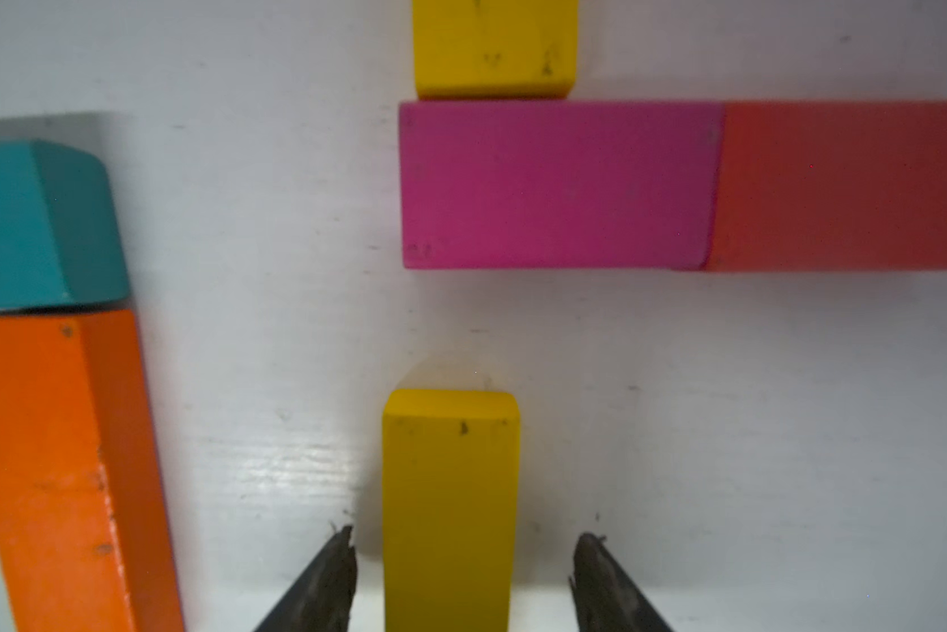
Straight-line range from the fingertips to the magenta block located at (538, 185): 8.2 centimetres.
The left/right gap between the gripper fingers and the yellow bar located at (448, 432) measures 0.6 centimetres left.
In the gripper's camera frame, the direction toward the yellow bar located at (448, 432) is up.
